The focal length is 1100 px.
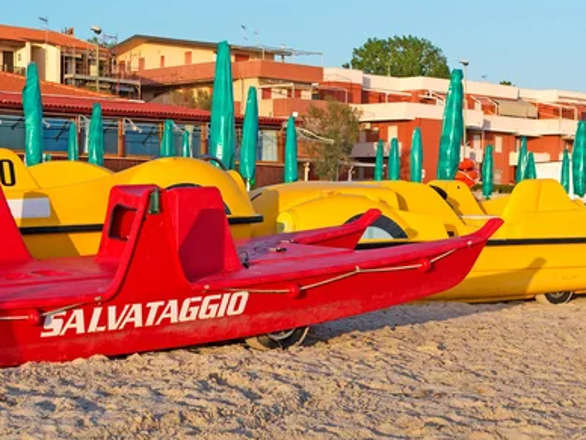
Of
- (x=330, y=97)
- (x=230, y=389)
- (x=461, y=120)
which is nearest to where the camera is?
(x=230, y=389)

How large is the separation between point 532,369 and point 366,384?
1437mm

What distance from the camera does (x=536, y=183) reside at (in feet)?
36.3

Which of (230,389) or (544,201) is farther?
(544,201)

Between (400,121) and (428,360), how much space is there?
43589 millimetres

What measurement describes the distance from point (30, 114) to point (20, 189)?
11189 mm

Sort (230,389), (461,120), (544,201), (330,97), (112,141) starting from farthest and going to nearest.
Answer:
(330,97) → (112,141) → (461,120) → (544,201) → (230,389)

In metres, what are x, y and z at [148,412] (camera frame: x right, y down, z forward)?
(-0.69, 0.92, 5.29)

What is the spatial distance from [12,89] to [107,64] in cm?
1377

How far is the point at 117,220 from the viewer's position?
7.50 m

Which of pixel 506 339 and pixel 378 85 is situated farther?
pixel 378 85

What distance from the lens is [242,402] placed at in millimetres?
5629

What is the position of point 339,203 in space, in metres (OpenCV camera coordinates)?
(0.41, -0.15, 9.78)

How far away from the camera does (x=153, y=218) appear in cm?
655

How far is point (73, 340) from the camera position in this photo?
642cm

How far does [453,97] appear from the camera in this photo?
20927mm

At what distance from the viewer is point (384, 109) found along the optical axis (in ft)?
164

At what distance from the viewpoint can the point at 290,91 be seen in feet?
161

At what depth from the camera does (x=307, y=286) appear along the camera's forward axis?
7.11 m

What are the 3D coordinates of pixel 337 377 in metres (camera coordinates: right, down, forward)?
(0.26, 0.91, 6.41)

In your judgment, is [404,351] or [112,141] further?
[112,141]

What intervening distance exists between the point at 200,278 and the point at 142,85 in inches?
1846

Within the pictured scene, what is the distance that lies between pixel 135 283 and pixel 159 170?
285 centimetres
